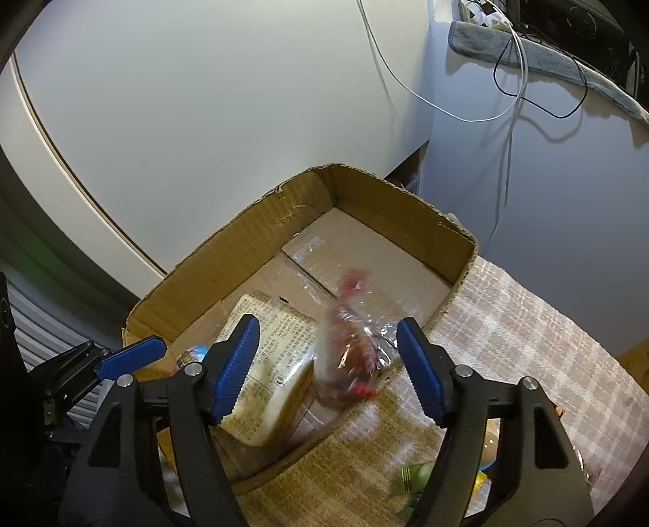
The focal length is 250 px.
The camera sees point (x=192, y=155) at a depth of 8.1 in.
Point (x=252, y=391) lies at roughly 5.4 in from the camera.
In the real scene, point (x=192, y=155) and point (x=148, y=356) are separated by 7.3 in, point to point.
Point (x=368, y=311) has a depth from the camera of 7.9 in.
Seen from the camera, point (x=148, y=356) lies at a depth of 5.1 in.
